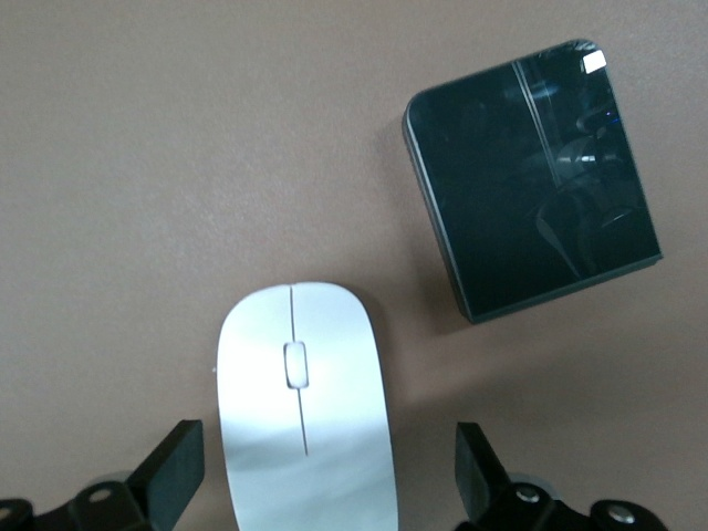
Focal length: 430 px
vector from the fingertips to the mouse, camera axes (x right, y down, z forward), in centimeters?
(-0.7, -0.6, -1.9)
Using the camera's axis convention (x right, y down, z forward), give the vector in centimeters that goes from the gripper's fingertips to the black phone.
(6.5, -10.3, -2.1)
